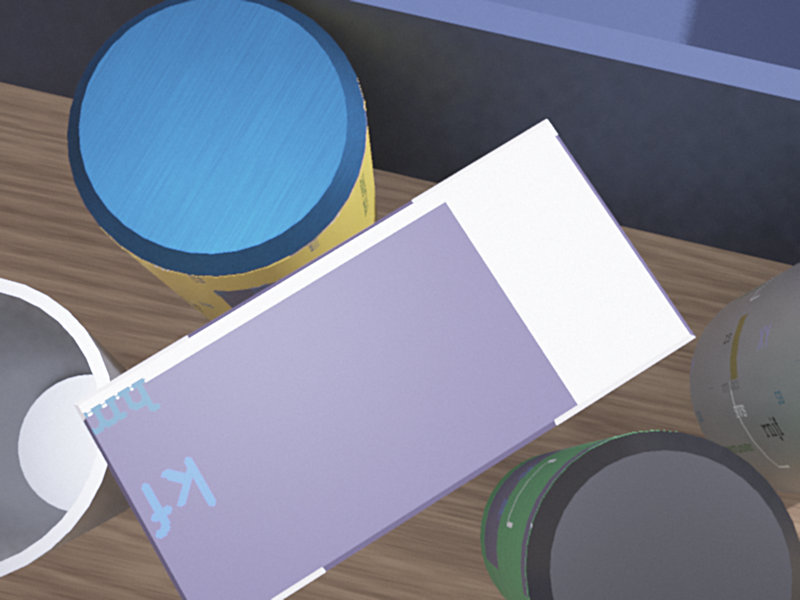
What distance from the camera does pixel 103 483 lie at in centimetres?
23.2

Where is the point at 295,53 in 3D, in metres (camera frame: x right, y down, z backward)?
(-0.023, -0.054, -0.219)

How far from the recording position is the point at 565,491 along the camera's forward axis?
0.191m

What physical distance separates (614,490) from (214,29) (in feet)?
0.424

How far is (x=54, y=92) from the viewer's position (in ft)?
1.129

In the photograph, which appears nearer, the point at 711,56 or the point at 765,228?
the point at 711,56

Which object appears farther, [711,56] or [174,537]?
[711,56]

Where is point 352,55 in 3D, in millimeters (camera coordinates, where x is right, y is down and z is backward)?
(-12, -62, -252)

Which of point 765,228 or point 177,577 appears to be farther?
point 765,228

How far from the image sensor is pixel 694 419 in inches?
12.77

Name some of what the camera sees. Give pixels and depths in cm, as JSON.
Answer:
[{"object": "can", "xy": [222, 146], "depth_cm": 21.5}]

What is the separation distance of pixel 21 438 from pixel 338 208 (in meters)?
0.164

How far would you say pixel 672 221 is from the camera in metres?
0.319

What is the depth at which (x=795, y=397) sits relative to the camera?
9.34 inches

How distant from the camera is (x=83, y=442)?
1.053 ft

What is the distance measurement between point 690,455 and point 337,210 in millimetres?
88

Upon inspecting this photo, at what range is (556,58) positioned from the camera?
0.743ft

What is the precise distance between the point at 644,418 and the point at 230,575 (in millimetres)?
209
